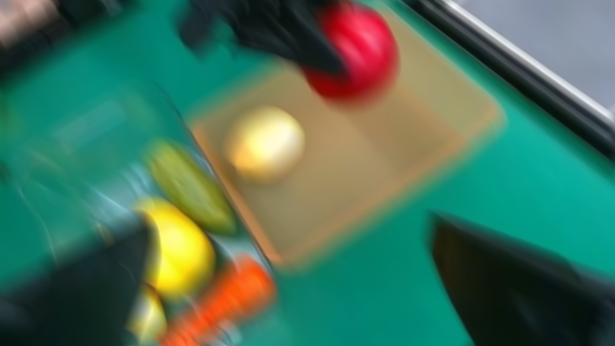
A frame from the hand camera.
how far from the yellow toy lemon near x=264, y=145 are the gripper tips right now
28.7 cm.

